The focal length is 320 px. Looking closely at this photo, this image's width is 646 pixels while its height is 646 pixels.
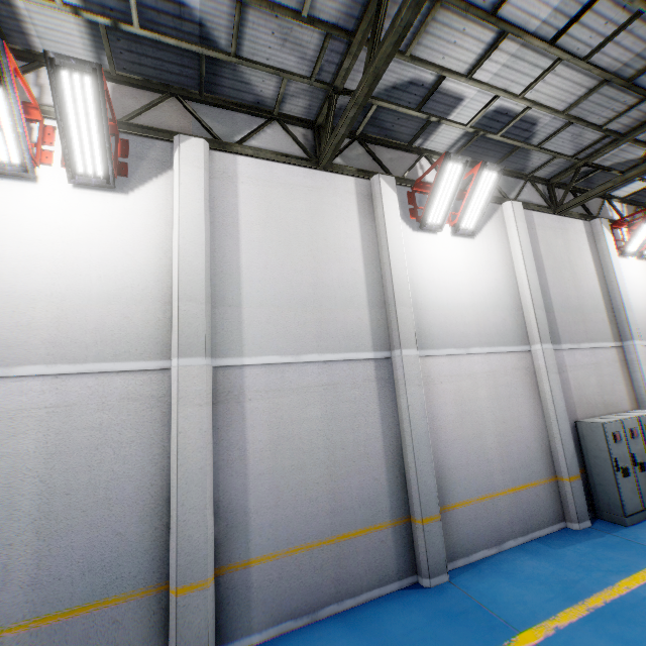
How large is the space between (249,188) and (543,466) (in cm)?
880

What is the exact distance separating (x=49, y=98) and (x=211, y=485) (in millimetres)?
6608

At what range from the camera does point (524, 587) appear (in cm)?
538

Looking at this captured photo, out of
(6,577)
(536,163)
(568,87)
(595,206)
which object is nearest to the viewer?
(6,577)

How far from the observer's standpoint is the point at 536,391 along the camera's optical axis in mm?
7824

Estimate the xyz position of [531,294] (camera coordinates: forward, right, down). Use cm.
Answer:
(814, 525, -73)

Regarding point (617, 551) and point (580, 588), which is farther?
point (617, 551)

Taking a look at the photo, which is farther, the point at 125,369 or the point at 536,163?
the point at 536,163

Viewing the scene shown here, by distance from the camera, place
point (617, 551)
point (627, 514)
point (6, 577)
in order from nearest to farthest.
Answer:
point (6, 577), point (617, 551), point (627, 514)

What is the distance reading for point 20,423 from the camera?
166 inches

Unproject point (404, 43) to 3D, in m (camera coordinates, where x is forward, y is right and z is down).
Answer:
(5.54, 1.39, -4.79)

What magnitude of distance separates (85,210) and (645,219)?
46.9 feet

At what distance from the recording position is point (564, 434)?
24.7 feet

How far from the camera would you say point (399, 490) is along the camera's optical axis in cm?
598

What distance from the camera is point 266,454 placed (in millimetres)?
5250

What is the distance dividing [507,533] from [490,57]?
9.26 meters

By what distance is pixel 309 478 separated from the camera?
5.42 metres

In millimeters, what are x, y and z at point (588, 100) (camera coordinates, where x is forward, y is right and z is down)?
(7043, 5799, -4853)

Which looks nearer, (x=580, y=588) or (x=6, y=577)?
(x=6, y=577)

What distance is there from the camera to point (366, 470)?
582 cm

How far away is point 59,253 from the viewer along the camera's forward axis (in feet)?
15.6

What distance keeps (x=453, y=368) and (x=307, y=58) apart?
6586mm

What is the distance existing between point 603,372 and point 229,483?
10.0 metres
